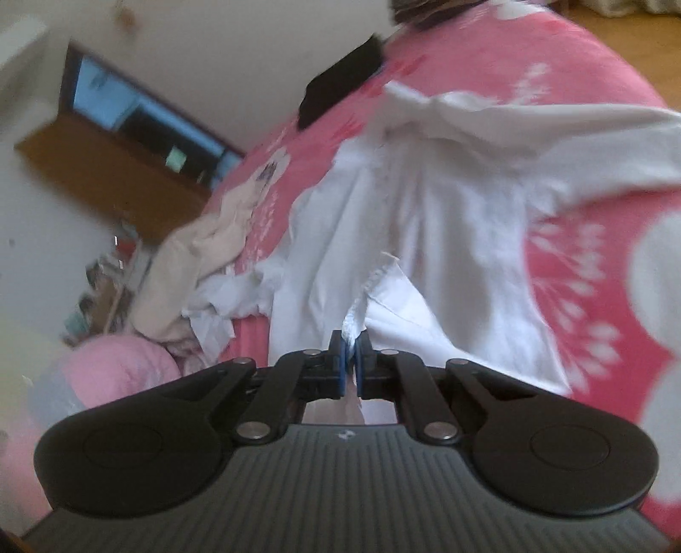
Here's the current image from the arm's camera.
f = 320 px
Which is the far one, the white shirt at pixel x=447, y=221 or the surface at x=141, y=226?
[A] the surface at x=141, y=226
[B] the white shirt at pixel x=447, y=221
A

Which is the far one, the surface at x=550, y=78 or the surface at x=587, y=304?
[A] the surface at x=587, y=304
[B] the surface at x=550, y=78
B

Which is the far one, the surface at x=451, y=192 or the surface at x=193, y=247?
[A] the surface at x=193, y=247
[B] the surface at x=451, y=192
A

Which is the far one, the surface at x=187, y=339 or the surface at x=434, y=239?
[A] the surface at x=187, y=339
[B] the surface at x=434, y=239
A

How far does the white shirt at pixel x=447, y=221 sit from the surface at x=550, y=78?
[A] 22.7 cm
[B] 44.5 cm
A

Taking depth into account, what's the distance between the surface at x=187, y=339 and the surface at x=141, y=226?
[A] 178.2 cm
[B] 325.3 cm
A

